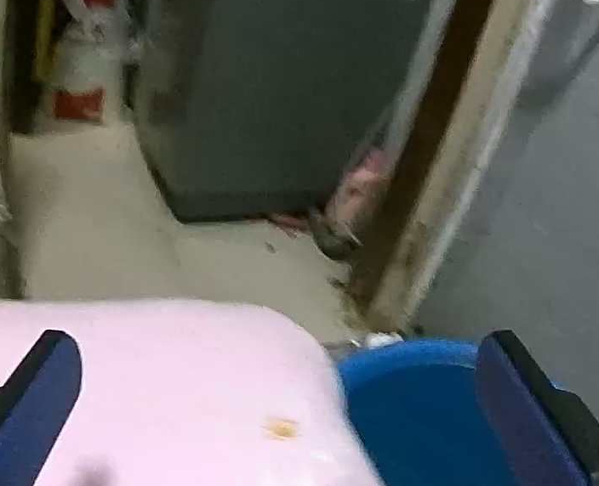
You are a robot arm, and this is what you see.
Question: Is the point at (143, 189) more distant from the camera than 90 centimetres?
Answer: Yep

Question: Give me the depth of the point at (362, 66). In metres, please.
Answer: 1.062

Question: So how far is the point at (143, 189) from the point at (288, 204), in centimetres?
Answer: 35.6

